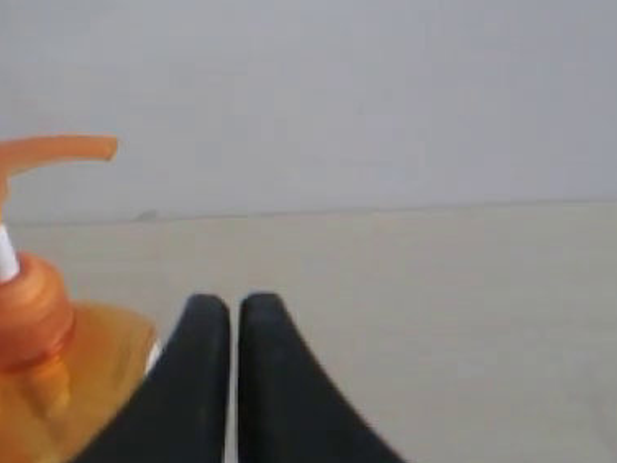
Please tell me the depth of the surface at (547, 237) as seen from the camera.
680 millimeters
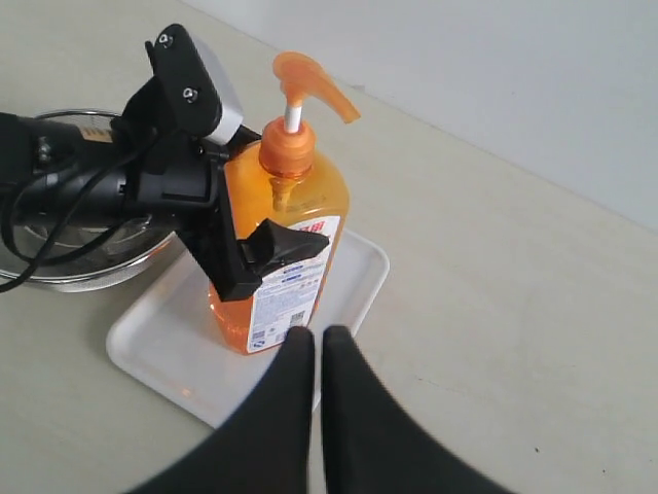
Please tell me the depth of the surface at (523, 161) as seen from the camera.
734 millimeters
